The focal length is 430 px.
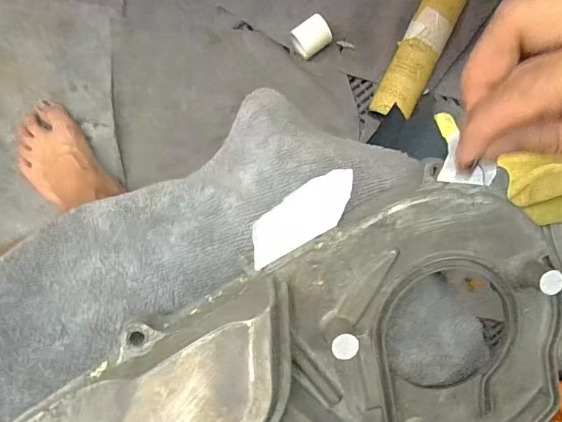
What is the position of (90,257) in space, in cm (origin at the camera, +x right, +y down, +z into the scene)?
(-11.0, 2.8, 26.1)

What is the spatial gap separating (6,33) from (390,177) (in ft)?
2.238

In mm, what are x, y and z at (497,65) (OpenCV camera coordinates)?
(90, -61, 176)

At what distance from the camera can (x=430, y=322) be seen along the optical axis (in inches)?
8.83

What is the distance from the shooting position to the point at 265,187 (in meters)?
0.218

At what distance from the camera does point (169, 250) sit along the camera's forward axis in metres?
0.231

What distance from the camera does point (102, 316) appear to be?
0.819 feet

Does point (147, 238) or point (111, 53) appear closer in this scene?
point (147, 238)

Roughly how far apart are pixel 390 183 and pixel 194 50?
1.834 feet

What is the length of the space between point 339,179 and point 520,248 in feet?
0.325

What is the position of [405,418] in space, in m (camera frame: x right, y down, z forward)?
(0.065, 0.107, 0.212)

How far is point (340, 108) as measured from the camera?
700mm

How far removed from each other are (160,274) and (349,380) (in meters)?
0.112

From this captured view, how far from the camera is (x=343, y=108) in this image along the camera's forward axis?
70.1 cm

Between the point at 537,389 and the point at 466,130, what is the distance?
14.9 centimetres

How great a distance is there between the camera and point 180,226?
236 millimetres

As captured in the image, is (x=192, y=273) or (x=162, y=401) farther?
(x=192, y=273)

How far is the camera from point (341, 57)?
704 millimetres

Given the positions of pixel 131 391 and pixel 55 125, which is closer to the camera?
pixel 131 391

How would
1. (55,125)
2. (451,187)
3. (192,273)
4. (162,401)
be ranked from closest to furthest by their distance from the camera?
(162,401) → (451,187) → (192,273) → (55,125)

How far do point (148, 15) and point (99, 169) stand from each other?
0.244m

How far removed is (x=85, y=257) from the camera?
0.867 feet

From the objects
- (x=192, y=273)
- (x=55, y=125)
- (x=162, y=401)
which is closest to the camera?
(x=162, y=401)
